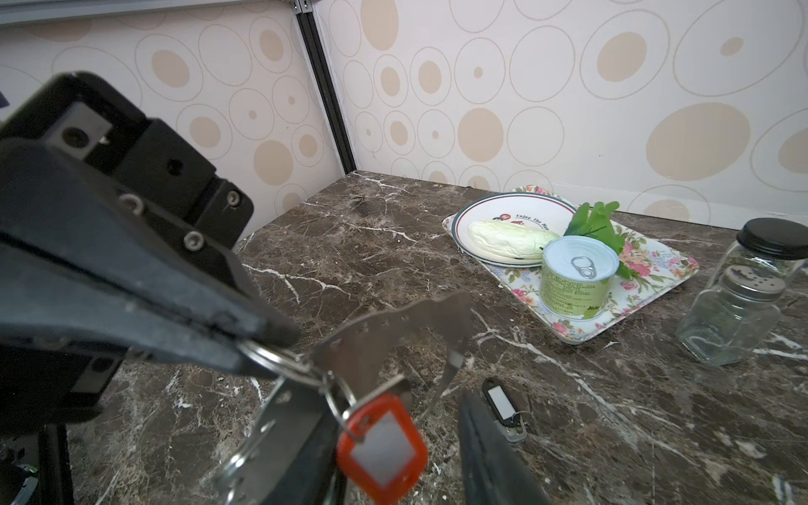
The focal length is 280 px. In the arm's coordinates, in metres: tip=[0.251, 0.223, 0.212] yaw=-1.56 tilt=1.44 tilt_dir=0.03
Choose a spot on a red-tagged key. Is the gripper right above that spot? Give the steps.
Red-tagged key: at (382, 446)
Spot straight below the gripper: below the picture
Offset right in the picture ≈ -0.002 m
Offset up in the picture ≈ -0.016 m, ignoring height (the point only appears above the landing spot because of the viewpoint)
Picture right, in the arm's axes = (cos(yaw), sin(yaw)) = (cos(-1.56), sin(-1.56)) = (0.011, -1.000)
Picture up, in the arm's axes = (-sin(yaw), cos(yaw)) = (1.000, 0.011)
Move = offset right · picture right + offset up · picture up = -0.002 · (0.011, -1.000) + (-0.016) · (1.000, 0.011) = (-0.016, 0.002) m
Target = tip + move = (0.251, 0.223) + (-0.016, 0.002) = (0.235, 0.225) m
Distance to move = √((-0.016)² + 0.002²) = 0.016 m
Lined up (within 0.02 m)? 0.016 < 0.02, so yes
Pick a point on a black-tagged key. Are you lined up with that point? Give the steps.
Black-tagged key: at (503, 404)
Spot straight below the gripper: below the picture
Offset right in the picture ≈ 0.066 m
Offset up in the picture ≈ 0.098 m
Picture right, in the arm's axes = (cos(yaw), sin(yaw)) = (cos(-1.56), sin(-1.56)) = (0.011, -1.000)
Picture up, in the arm's axes = (-sin(yaw), cos(yaw)) = (1.000, 0.011)
Move = offset right · picture right + offset up · picture up = 0.066 · (0.011, -1.000) + 0.098 · (1.000, 0.011) = (0.099, -0.065) m
Target = tip + move = (0.251, 0.223) + (0.099, -0.065) = (0.350, 0.158) m
Distance to move = √(0.099² + (-0.065)²) = 0.118 m
Lined up (within 0.02 m)? 0.118 ≥ 0.02, so no
